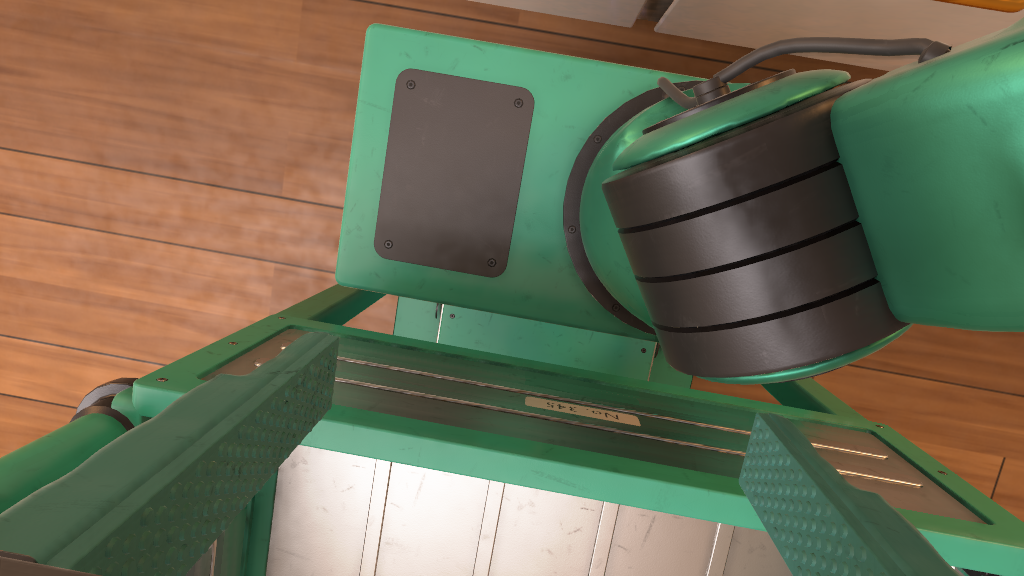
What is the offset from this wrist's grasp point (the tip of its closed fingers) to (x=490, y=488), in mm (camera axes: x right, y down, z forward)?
(-24, 108, 274)

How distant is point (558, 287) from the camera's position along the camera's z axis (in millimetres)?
519

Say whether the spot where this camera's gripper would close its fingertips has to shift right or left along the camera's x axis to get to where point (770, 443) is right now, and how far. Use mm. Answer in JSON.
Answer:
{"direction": "right", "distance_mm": 64}

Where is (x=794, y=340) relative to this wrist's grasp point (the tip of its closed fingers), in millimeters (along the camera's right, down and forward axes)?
(104, -17, 59)

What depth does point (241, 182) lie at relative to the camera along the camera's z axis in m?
1.305

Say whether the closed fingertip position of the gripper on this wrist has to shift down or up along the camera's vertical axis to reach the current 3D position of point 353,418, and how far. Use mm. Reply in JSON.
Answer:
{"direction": "down", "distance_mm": 25}

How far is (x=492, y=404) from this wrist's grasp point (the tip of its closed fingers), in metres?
0.171

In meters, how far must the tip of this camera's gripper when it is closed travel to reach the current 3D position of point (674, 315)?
0.114

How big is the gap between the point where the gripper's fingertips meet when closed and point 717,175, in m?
0.121

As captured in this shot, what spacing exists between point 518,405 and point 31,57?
1.406 metres

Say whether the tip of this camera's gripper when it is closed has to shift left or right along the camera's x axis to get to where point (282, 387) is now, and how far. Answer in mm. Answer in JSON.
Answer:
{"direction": "left", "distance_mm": 64}

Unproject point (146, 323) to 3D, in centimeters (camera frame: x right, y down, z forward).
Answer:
(-75.8, 7.4, 136.7)

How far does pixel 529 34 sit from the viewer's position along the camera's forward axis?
122.7cm

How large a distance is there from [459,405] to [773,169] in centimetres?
20.7

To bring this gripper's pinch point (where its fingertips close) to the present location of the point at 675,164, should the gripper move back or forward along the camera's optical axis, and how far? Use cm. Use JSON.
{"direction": "forward", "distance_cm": 6.0}

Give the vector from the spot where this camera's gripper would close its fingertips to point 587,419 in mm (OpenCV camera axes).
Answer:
(34, 37, 170)

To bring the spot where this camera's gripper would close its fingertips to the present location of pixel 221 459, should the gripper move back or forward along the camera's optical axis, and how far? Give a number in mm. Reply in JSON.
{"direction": "back", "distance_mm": 73}

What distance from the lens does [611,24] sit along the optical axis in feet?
3.689

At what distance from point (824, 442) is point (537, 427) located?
18.7 cm

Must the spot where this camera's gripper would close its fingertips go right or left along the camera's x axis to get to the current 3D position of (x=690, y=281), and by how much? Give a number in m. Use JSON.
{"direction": "right", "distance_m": 0.067}
